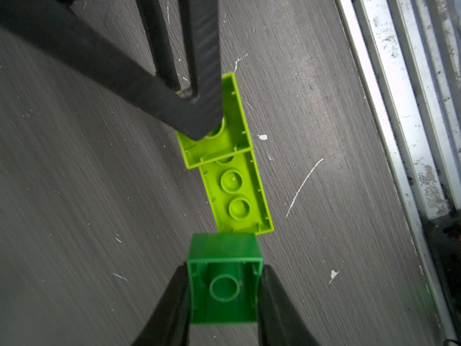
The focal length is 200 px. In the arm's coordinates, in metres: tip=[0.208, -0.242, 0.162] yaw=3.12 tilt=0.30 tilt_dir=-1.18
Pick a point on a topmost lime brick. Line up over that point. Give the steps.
Topmost lime brick: at (228, 141)
Going straight down, the gripper lands at: (220, 277)
Error right in the picture ≈ 0.002 m
Error up in the picture ≈ 0.060 m
Picture right, in the arm's axes = (cos(yaw), sin(yaw)) = (cos(3.12), sin(3.12)) = (-1.000, 0.022)
Picture up, in the arm's axes = (-sin(yaw), cos(yaw)) = (-0.022, -1.000)
Move = error right · picture right + error up · picture up = 0.002 · (-1.000, 0.022) + 0.060 · (-0.022, -1.000) = (-0.003, -0.060) m
New position = tip + move = (0.208, -0.242) + (-0.003, -0.060) = (0.205, -0.302) m
Length of the move = √((-0.003)² + (-0.060)²) = 0.060 m
Already lined up (within 0.02 m)? 0.060 ≥ 0.02, so no
